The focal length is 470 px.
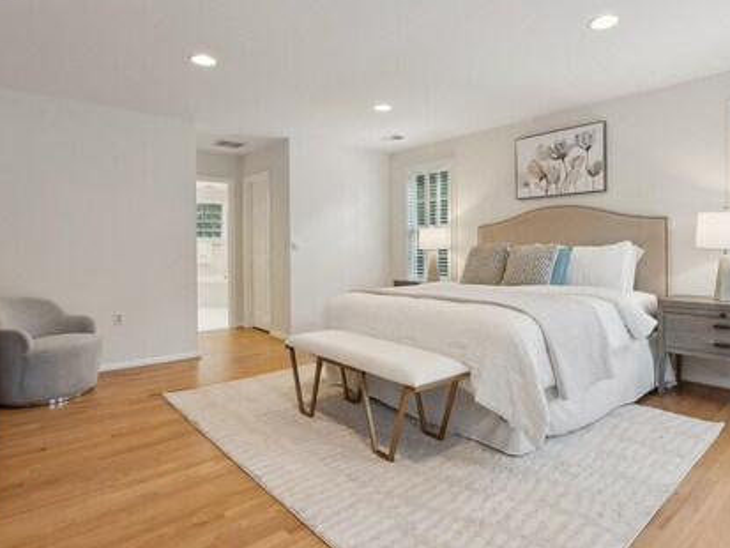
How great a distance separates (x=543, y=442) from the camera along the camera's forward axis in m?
2.57

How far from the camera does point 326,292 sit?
19.7ft

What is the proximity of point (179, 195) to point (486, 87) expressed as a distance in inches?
123

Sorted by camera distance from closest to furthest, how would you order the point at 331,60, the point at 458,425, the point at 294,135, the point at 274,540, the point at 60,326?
the point at 274,540 → the point at 458,425 → the point at 331,60 → the point at 60,326 → the point at 294,135

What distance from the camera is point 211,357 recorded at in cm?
499

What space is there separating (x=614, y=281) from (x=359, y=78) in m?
2.54

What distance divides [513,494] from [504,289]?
5.64ft

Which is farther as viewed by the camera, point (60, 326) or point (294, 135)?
point (294, 135)

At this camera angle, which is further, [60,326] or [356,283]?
[356,283]

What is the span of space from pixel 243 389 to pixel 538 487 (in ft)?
7.85

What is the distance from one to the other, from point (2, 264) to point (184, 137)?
186 centimetres

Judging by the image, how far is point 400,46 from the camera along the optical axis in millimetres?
3021

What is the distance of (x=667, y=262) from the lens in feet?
11.9

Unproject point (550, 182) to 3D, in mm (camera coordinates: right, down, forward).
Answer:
(1838, -902, 4459)

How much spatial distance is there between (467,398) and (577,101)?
2.98m

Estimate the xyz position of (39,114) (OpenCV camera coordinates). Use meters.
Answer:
(-2.70, -1.36, 4.18)

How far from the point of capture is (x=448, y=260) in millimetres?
5626

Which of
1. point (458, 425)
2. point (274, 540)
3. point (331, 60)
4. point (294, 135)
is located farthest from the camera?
point (294, 135)

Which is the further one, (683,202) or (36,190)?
(36,190)

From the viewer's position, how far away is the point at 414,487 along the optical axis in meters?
2.23

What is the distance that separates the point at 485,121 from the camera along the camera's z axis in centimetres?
477

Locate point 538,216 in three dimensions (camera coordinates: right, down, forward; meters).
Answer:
(1.73, -0.58, 4.52)

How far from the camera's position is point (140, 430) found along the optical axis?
123 inches
